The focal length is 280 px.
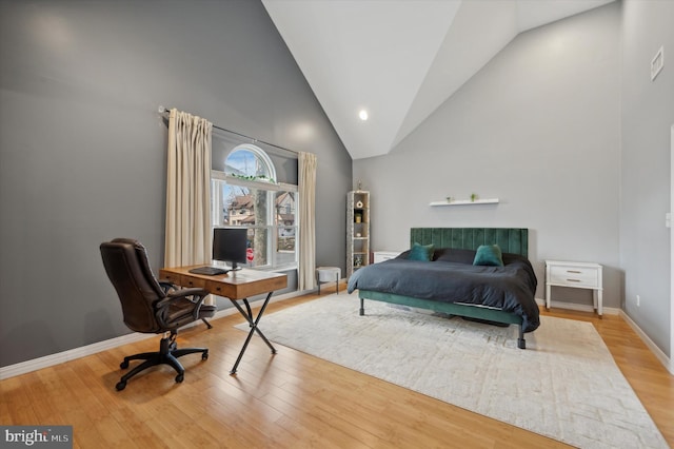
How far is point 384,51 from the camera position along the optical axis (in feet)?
13.7

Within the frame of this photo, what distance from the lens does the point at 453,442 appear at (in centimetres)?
160

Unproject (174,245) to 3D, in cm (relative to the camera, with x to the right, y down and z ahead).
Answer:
(-185, 23, 321)

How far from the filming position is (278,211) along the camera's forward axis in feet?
15.8

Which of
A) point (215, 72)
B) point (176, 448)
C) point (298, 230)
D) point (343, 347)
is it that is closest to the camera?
point (176, 448)

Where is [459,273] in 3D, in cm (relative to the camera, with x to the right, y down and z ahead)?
(140, 56, 322)

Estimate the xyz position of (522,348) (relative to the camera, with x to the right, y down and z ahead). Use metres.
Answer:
(1.82, 1.21, 2.76)

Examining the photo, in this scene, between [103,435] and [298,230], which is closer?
[103,435]

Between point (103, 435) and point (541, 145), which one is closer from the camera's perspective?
point (103, 435)

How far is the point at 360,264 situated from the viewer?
594cm

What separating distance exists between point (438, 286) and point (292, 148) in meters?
3.25

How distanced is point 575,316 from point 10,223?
20.1 ft

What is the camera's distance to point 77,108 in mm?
2604

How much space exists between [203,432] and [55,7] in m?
3.63

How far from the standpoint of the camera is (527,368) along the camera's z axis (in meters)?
2.40

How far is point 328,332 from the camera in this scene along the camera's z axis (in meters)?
3.22

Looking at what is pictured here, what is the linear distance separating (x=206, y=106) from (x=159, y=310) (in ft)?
8.66

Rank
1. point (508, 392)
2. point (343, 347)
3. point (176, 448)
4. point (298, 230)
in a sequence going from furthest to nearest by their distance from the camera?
point (298, 230), point (343, 347), point (508, 392), point (176, 448)

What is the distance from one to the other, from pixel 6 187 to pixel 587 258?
256 inches

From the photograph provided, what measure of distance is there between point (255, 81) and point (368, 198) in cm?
294

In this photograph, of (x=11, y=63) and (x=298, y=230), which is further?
(x=298, y=230)

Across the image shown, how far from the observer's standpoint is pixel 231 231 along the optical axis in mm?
2795

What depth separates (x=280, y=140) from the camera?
464 cm
